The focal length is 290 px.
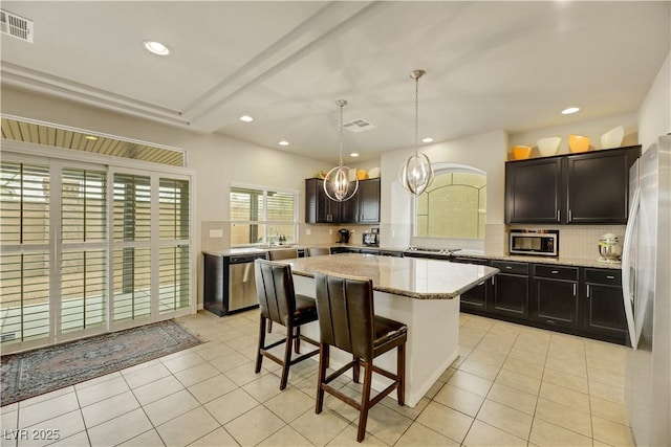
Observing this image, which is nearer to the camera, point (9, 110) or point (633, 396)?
point (633, 396)

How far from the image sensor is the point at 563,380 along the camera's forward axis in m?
2.47

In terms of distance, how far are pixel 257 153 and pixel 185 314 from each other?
2.87 metres

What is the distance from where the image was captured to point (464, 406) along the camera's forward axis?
2.12 m

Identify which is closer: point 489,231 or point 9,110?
point 9,110

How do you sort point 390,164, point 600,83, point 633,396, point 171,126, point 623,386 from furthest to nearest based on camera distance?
point 390,164 → point 171,126 → point 600,83 → point 623,386 → point 633,396

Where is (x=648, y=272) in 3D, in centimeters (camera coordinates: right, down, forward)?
(169, 27, 154)

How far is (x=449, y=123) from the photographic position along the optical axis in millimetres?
3951

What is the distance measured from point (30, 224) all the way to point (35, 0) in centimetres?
220

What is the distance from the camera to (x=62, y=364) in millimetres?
2678

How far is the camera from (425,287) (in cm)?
190

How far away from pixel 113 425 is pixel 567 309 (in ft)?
15.1

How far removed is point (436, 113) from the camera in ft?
11.9

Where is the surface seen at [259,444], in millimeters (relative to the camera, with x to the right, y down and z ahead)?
(-464, 1350, 1740)

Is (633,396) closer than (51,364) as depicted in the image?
Yes

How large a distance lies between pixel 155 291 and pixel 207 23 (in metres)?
3.31

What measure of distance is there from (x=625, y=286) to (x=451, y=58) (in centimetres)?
209

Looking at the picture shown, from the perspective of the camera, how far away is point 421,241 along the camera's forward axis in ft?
18.1

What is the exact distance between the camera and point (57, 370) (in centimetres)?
259

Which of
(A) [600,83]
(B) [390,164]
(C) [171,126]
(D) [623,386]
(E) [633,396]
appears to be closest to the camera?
(E) [633,396]

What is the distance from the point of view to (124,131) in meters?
3.60

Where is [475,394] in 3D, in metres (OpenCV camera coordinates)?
(1.11, 1.36, 2.27)

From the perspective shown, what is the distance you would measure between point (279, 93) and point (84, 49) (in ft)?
5.36
